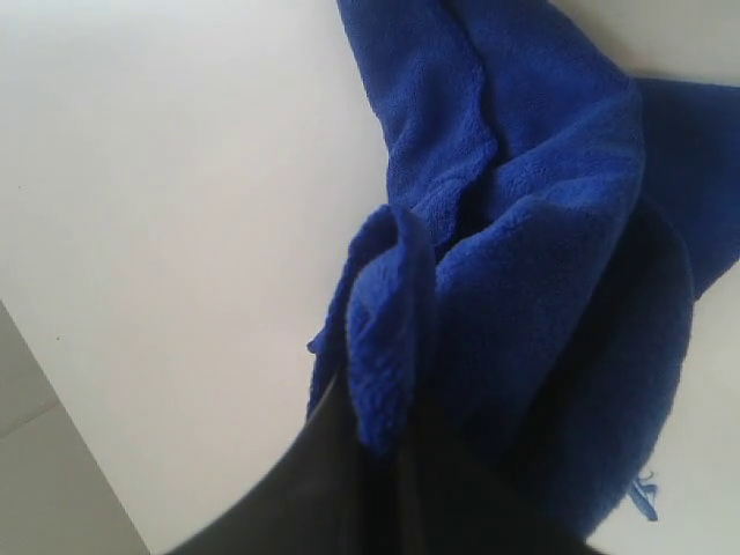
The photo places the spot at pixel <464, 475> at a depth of 76 mm.
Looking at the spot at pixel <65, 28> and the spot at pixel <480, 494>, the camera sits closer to the spot at pixel <480, 494>.
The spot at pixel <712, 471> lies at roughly 278 mm from the camera.
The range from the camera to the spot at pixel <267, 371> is 384 mm.
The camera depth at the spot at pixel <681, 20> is 222 mm.
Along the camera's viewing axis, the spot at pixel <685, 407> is 273 mm out.
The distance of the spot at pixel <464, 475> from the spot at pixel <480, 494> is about 5 mm.
